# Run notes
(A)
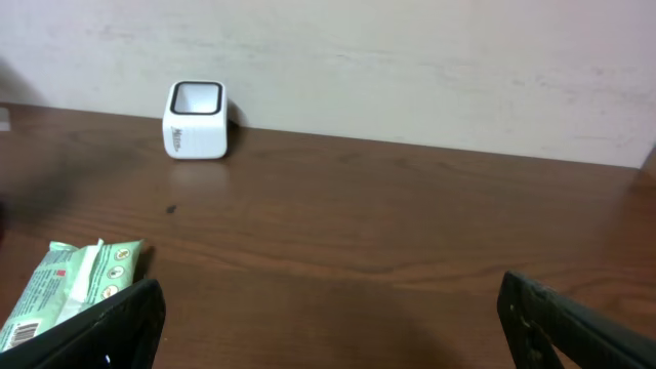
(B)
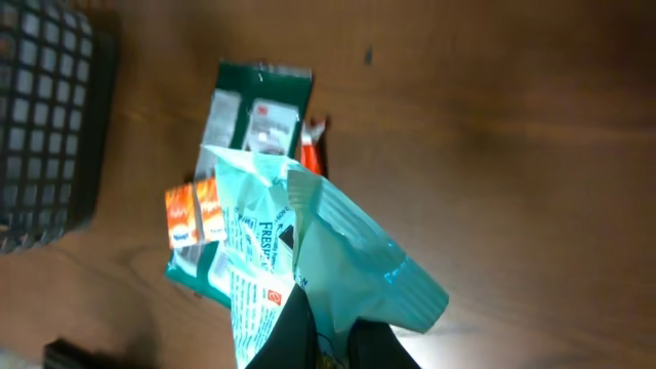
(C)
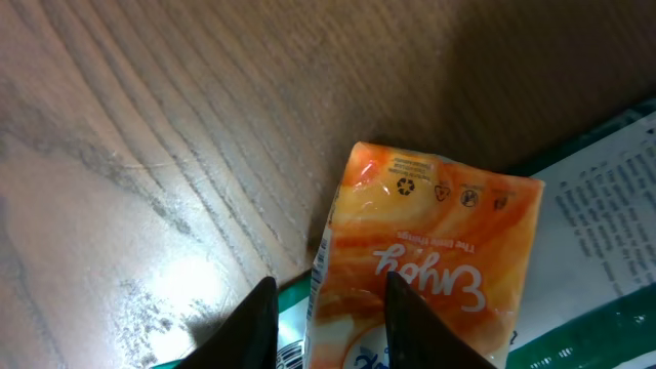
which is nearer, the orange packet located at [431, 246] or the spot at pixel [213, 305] orange packet located at [431, 246]
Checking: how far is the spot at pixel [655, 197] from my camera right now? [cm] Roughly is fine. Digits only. 11
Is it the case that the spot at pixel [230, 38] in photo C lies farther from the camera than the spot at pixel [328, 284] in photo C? Yes.
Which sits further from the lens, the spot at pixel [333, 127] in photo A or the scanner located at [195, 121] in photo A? spot at pixel [333, 127] in photo A
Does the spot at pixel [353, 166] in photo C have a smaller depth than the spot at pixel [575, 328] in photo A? No.
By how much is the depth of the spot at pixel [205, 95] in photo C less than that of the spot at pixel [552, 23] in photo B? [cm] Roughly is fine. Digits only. 18
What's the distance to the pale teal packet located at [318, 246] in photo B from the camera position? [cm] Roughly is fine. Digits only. 8
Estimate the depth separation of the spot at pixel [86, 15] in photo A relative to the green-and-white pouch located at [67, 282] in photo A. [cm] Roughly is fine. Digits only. 28
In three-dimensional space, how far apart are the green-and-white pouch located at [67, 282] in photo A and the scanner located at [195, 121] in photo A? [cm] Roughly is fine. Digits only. 27
